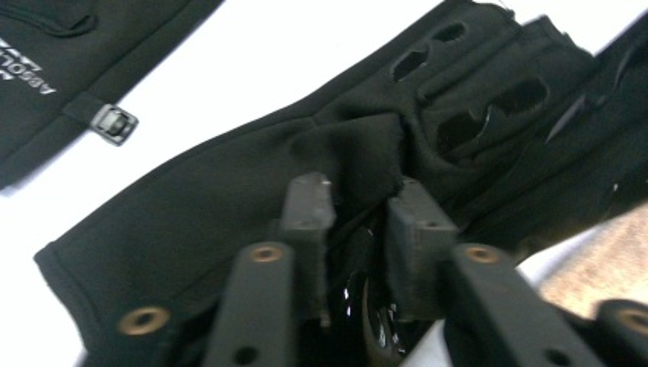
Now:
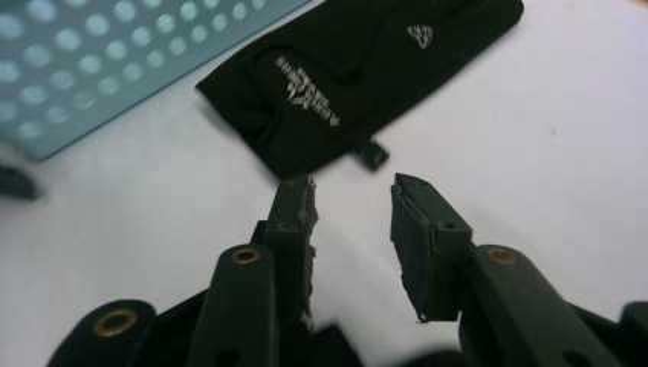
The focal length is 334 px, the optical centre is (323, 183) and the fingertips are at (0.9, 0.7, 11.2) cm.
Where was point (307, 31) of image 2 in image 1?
out of view
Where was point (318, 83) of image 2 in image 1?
[20, 45]
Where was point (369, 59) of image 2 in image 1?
out of view
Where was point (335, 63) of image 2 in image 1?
[47, 13]
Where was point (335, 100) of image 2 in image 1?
[49, 63]
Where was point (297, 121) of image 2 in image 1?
[3, 100]
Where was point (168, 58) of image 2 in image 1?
out of view
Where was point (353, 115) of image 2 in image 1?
[79, 78]
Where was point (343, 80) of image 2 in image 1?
[59, 33]
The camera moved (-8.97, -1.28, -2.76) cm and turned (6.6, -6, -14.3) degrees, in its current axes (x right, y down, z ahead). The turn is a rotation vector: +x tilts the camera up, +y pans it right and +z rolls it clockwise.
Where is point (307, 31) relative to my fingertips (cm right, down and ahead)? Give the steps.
In image 1: out of view, so can't triangulate
Depth ≈ 19.8 cm
Right of the camera = (x − centre x) × depth ÷ focal length = (307 − 323) × 19.8 ÷ 334 = -0.9 cm
Down from the camera = (y − centre y) × depth ÷ focal length = (31 − 183) × 19.8 ÷ 334 = -9.0 cm
Offset = (right, down, depth) − fingertips = (-0.9, -9.0, 19.8) − (0.9, 0.7, 11.2) = (-1.8, -9.7, 8.6) cm
Between the fingers? no
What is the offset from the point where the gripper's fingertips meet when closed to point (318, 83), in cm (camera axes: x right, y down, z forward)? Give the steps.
In image 1: (20, 45)
Lens distortion: small
Corrected for the turn = (20, 45) rotated by (-6.6, 6, 14.3) degrees = (123, 39)
Disparity in x = 123 − 318 = -195 px
Pixels from centre = 123 − 323 = -200 px
Depth = (focal length × move right − pixels from centre × move ahead) ÷ disparity = (334 × (-8.97) − (-200) × (-2.76)) ÷ (-195) = (-2995.98 − 552) ÷ (-195) = -3547.98 ÷ (-195) = 18.2 cm
Right of the camera = (x − centre x) × depth ÷ focal length = (318 − 323) × 18.2 ÷ 334 = -0.3 cm
Down from the camera = (y − centre y) × depth ÷ focal length = (83 − 183) × 18.2 ÷ 334 = -5.4 cm
Offset = (right, down, depth) − fingertips = (-0.3, -5.4, 18.2) − (0.9, 0.7, 11.2) = (-1.2, -6.1, 7.0) cm
Between the fingers? no
